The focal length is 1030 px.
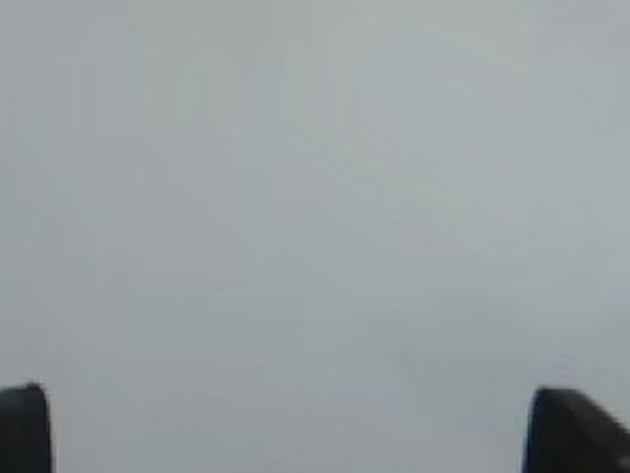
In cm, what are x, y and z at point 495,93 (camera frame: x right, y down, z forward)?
(7.4, -5.9, 42.8)

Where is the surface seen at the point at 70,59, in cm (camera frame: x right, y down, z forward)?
(-10.1, -7.3, 41.6)

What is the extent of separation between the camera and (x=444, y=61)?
0.435 m

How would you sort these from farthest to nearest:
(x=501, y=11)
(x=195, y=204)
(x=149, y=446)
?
1. (x=501, y=11)
2. (x=195, y=204)
3. (x=149, y=446)

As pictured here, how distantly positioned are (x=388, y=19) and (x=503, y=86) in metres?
0.058

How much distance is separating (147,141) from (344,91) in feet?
0.275

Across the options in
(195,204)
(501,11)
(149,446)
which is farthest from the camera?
(501,11)

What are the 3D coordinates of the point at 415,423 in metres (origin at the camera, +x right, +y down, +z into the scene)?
(0.034, 0.063, 0.353)

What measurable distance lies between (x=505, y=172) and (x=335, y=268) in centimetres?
8.2

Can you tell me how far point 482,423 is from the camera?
1.165 ft

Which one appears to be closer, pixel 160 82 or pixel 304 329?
pixel 304 329

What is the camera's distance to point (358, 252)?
384mm

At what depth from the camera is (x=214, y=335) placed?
1.187 feet

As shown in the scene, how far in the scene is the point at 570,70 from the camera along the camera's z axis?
43.8 centimetres

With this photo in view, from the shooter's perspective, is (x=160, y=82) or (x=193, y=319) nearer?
(x=193, y=319)

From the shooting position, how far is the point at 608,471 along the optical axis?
9.8cm

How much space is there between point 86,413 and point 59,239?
6.8 centimetres

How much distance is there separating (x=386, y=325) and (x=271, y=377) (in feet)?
0.151

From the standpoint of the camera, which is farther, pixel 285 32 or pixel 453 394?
pixel 285 32

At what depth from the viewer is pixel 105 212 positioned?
382 mm

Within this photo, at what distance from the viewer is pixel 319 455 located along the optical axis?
0.344 m

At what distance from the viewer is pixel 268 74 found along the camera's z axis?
1.385ft

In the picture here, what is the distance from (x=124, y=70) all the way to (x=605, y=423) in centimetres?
33.6
